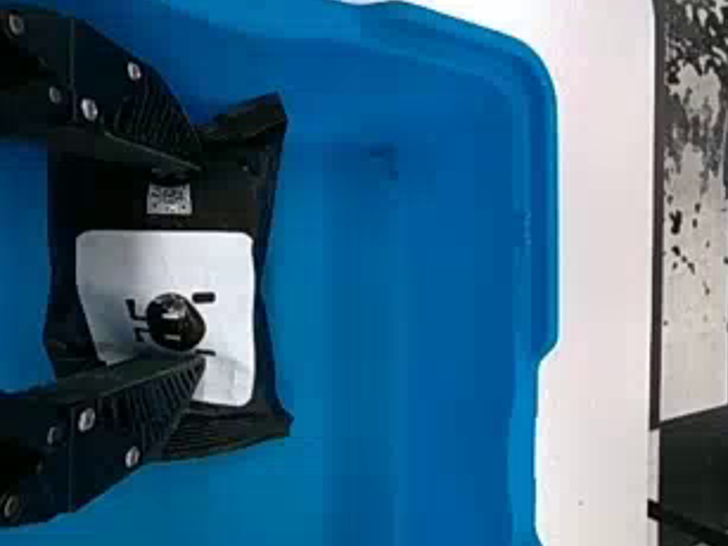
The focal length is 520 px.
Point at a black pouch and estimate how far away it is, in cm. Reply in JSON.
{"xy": [157, 238], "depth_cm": 17.4}
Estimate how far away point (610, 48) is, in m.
0.325
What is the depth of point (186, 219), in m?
0.176
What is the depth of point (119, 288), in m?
0.175
